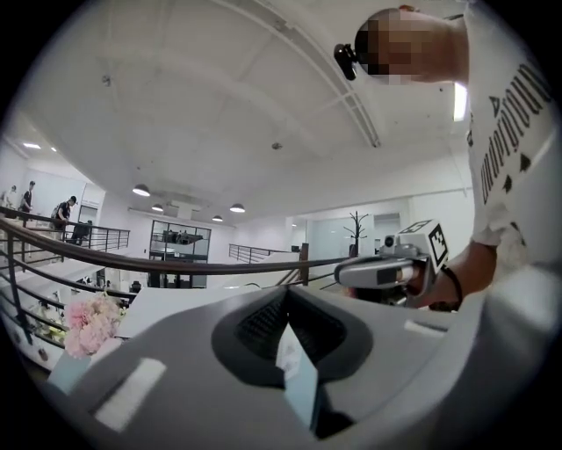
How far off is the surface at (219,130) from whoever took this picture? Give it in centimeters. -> 259.7 centimeters
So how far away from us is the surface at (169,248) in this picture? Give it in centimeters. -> 583.1 centimeters
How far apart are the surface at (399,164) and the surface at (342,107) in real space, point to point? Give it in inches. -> 63.1 inches
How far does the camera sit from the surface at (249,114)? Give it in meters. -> 2.220 meters
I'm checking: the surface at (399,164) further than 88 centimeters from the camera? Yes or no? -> Yes
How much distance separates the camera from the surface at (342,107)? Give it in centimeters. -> 184.9 centimeters
